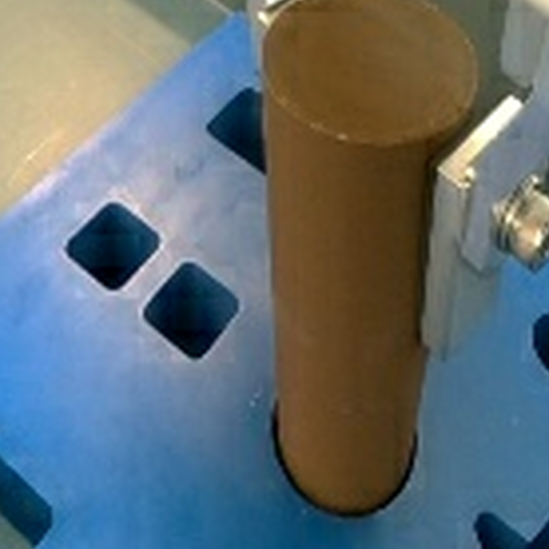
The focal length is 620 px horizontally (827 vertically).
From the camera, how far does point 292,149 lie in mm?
112

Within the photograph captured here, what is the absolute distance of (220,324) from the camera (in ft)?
0.70

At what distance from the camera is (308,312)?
0.424 ft

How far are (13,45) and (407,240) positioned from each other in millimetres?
290

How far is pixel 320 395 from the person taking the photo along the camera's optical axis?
141mm

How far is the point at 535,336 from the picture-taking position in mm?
207

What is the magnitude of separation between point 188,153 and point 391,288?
13.0cm

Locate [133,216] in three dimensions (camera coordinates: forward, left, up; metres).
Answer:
(0.218, 0.047, 0.014)

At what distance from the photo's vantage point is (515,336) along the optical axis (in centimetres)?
20.0

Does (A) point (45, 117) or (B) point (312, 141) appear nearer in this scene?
(B) point (312, 141)

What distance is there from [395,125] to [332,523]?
0.09m

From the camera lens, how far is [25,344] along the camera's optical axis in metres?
0.19

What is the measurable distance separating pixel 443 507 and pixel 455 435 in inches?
0.75

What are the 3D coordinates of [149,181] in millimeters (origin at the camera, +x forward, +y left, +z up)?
(225, 42, 24)

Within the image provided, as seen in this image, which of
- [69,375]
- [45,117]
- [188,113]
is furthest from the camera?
[45,117]

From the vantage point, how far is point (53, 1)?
0.37 meters

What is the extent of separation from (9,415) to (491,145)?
139 millimetres

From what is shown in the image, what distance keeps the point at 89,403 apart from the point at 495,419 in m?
0.12

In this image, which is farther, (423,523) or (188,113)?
(188,113)

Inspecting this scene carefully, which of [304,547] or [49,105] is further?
[49,105]

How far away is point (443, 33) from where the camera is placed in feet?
0.39

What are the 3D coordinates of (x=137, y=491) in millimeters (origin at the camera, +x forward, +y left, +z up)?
(167, 36, -43)

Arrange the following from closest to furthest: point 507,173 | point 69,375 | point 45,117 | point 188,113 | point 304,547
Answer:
point 507,173 → point 304,547 → point 69,375 → point 188,113 → point 45,117
